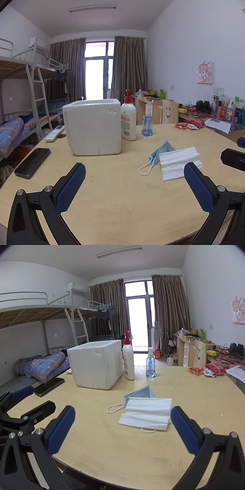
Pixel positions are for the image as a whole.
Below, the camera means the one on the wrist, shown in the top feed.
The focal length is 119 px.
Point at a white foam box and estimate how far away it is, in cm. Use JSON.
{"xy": [93, 127], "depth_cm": 32.6}
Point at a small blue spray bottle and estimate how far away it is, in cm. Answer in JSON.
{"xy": [147, 122], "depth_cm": 50.6}
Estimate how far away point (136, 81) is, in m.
3.554
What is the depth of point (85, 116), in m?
0.311
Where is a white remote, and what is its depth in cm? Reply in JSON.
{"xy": [55, 130], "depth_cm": 49.2}
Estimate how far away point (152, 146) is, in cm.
43.3
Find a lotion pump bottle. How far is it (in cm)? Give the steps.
Location: (128, 121)
Opposite edges: (128, 89), (128, 140)
Size in pixels = 140 - 89 = 51 px
Actual size ≈ 19.9 cm
Distance from the camera = focal length × actual size / size in pixels = 119 × 19.9 / 51 = 46.4 cm
